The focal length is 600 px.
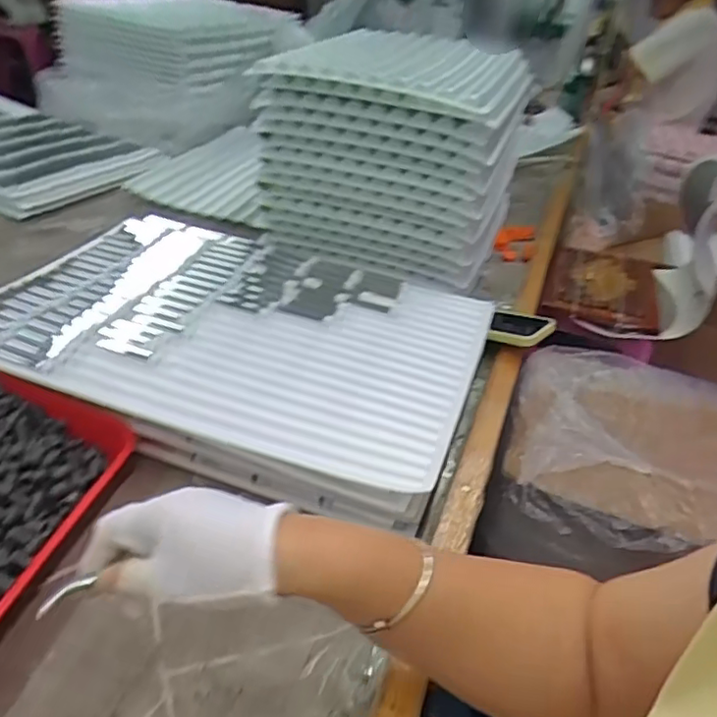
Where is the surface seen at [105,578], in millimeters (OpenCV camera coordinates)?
(-146, 126, 343)

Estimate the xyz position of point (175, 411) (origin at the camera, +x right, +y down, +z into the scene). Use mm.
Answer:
(-157, 45, 510)

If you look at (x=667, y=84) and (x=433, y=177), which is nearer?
(x=433, y=177)

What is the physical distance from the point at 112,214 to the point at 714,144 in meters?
2.175

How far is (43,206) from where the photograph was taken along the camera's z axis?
3.175 feet

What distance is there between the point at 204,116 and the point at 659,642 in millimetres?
1290

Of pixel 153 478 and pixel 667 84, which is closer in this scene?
pixel 153 478

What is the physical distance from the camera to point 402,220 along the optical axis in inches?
31.06

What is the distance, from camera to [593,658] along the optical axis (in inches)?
13.12

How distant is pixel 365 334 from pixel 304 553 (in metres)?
0.342

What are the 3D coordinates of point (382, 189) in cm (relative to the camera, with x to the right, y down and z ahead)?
(3.1, -22.0, 77.1)

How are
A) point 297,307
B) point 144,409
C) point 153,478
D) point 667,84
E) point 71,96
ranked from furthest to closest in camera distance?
point 667,84, point 71,96, point 297,307, point 153,478, point 144,409

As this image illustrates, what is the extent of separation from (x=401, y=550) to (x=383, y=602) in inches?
1.24

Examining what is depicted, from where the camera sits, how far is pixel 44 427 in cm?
53.7

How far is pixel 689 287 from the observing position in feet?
4.532

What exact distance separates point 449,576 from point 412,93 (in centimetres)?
54.7

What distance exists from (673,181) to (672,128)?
473mm

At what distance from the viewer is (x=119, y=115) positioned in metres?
1.288

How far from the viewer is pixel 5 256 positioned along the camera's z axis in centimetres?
88.9

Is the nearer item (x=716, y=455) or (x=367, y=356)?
(x=367, y=356)

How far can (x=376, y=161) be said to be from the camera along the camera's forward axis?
2.476 feet

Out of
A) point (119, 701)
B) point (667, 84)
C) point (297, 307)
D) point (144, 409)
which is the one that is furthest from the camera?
point (667, 84)

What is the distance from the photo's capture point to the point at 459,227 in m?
0.769
